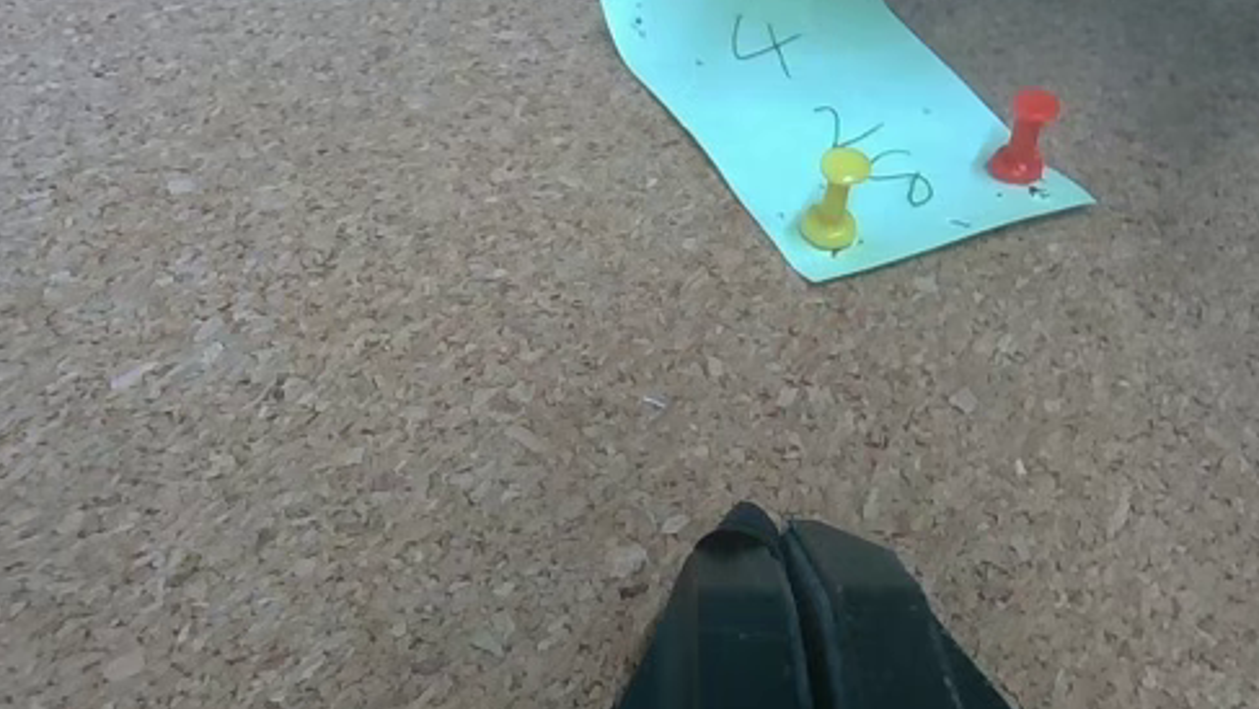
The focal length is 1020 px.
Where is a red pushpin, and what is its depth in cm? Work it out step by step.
Position in the image: (1019, 133)
Edges: (1010, 182), (1048, 91)
Apparent span = sqrt((1048 - 1010)**2 + (182 - 91)**2) = 99 px
Physical span ~ 1.4 cm
Distance from the camera = focal length * physical span / apparent span = 1020 * 1.4 / 99 = 14.4 cm
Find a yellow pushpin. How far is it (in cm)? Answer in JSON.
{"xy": [831, 195], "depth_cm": 13.8}
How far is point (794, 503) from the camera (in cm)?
11.2
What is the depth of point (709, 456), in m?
0.115
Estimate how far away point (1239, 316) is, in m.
0.140
